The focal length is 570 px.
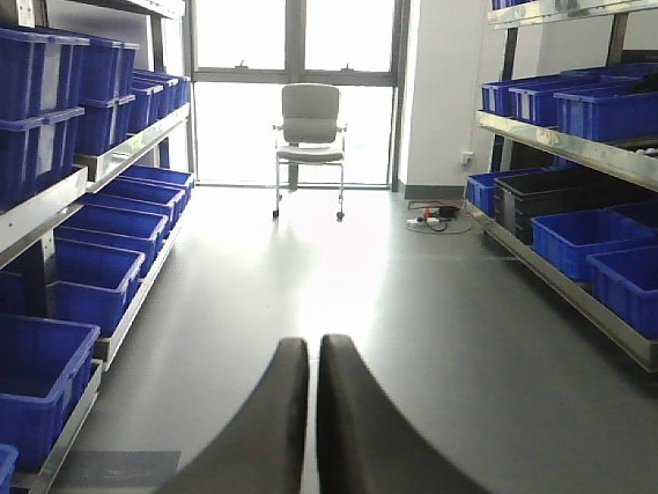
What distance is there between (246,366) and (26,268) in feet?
2.588

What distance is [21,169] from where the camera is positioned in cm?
106.5

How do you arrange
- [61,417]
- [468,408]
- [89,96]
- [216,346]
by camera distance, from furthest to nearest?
[216,346]
[468,408]
[89,96]
[61,417]

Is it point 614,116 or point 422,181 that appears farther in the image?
point 422,181

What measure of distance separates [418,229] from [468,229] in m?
0.310

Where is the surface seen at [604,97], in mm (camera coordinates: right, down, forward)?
(950, -517, 1998)

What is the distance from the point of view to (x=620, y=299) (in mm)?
1904

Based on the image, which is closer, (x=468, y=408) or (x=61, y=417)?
(x=61, y=417)

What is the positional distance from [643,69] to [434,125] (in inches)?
67.50

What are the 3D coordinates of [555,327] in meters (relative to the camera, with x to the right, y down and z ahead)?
(0.894, 0.319, 2.300)

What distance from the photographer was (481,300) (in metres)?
2.564

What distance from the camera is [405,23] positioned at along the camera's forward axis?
4.317 m

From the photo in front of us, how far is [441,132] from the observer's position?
14.088 ft

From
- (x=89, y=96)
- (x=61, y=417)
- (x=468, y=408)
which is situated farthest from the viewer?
(x=468, y=408)

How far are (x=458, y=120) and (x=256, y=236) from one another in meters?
1.865

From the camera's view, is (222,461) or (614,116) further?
(614,116)

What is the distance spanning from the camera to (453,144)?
432.0cm

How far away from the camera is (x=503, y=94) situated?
2.928 metres

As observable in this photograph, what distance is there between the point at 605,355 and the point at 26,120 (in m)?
1.966

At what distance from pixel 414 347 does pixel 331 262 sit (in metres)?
0.962

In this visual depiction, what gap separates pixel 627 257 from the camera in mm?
2070

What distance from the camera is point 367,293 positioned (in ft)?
8.651

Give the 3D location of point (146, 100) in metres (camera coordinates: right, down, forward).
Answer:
(-0.657, -0.530, 2.043)
